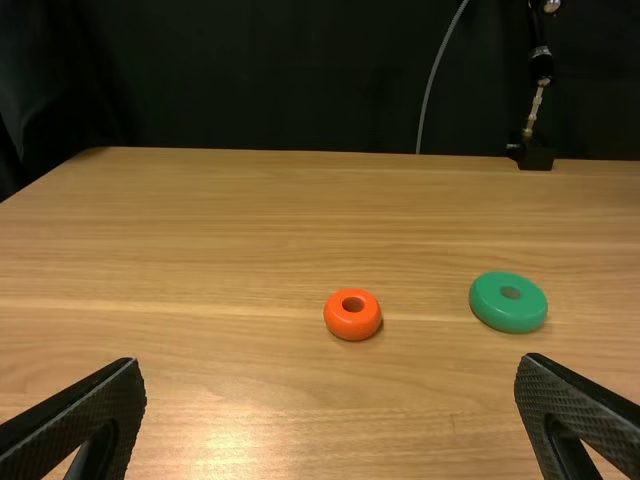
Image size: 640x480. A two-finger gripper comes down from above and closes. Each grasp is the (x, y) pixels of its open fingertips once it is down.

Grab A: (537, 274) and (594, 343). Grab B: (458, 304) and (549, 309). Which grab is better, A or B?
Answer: B

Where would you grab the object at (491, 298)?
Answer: [[456, 289], [558, 326]]

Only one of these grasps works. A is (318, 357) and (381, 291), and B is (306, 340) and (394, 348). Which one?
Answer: A

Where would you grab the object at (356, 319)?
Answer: [[310, 317], [393, 325]]

